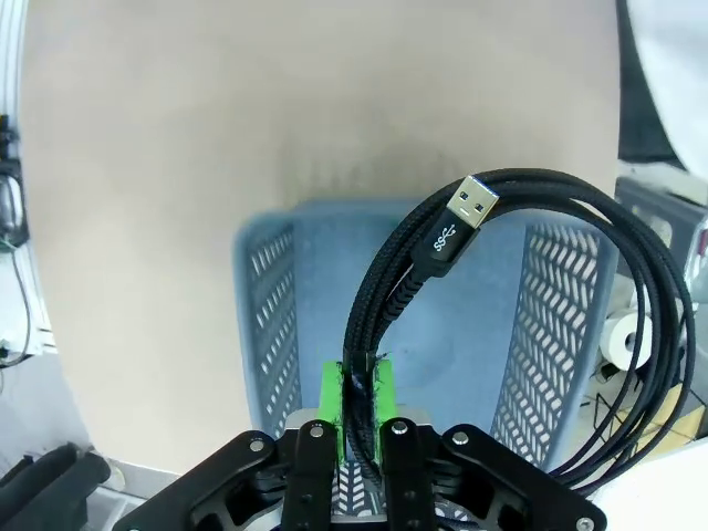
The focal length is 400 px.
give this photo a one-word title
gripping
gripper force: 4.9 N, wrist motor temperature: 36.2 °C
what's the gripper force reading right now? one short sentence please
the gripper force is 4.9 N.
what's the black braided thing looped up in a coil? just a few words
a coiled usb cable
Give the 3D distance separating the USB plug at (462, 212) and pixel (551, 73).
0.261 m
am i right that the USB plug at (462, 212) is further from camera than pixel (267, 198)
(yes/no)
no
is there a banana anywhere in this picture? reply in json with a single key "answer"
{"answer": "no"}
